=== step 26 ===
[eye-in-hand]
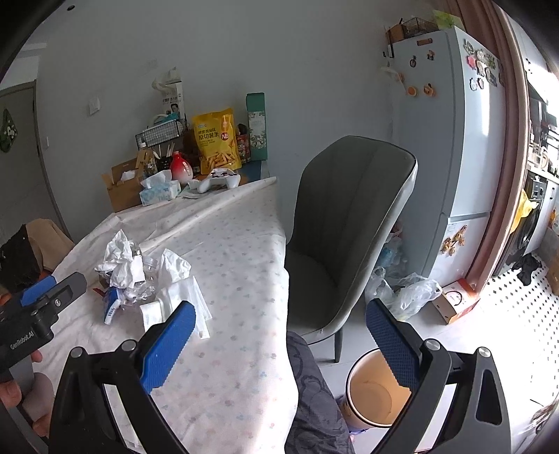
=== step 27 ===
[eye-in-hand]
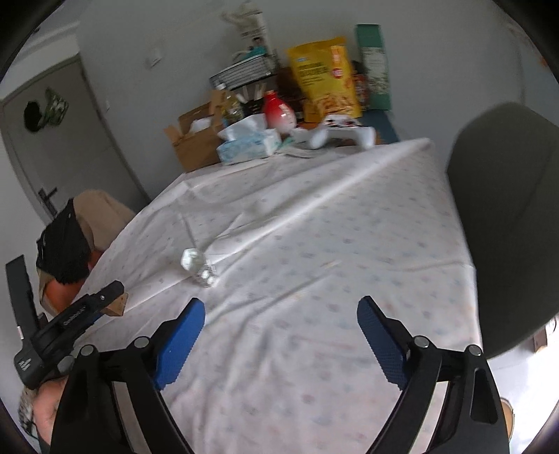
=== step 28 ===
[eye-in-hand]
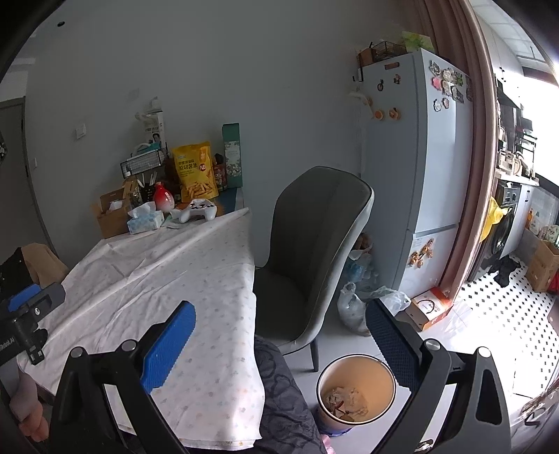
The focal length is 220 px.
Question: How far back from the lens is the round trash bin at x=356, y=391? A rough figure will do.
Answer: 0.62 m.

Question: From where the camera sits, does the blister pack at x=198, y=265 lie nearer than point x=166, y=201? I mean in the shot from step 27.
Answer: Yes.

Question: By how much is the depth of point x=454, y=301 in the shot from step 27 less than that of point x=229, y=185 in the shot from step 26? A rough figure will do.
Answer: 0.50 m.

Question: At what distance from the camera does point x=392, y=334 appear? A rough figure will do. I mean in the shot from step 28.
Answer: 0.08 m.

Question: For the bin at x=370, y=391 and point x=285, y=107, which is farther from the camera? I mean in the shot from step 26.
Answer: Point x=285, y=107.

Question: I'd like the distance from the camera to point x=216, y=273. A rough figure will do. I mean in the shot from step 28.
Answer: 0.49 m.

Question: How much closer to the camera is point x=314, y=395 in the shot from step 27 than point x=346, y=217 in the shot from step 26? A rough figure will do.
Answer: 0.49 m.

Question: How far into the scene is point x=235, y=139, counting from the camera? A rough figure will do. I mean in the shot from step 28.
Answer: 1.00 m.

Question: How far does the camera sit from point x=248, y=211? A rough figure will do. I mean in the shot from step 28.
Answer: 0.76 m.

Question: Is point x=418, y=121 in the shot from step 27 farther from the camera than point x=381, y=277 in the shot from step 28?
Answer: No.

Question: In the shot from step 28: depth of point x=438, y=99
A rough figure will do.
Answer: 0.56 m.

